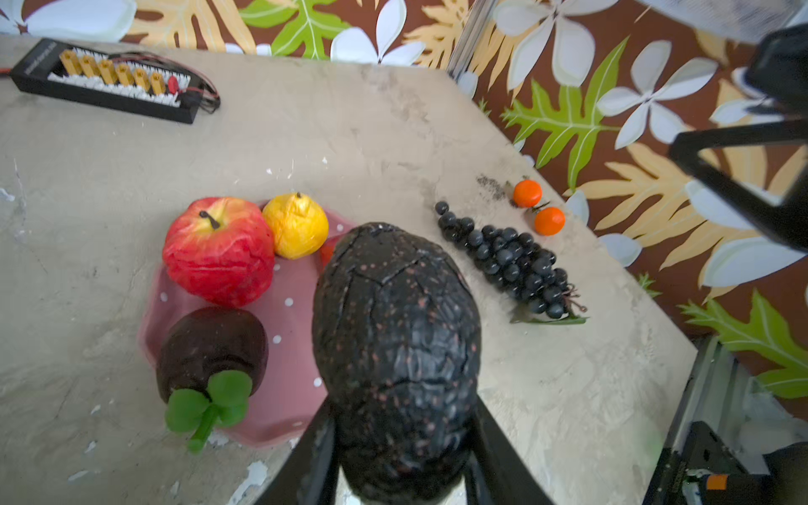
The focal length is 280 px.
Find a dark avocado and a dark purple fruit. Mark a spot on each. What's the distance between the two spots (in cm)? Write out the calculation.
Dark avocado: at (394, 351), depth ≈ 6.9 cm
Dark purple fruit: at (211, 346), depth ≈ 15.9 cm
Gap across the image ≈ 10.9 cm
Depth gap = 15.9 − 6.9 = 9.0 cm
Total distance = √(gap across the image² + depth gap²) = √(10.9² + 9.0²) = 14.1 cm
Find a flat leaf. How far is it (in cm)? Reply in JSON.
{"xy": [556, 320], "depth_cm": 31.9}
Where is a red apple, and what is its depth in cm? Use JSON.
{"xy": [218, 251], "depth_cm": 18.2}
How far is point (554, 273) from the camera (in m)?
0.33
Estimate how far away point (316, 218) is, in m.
0.25
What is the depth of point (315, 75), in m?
0.47
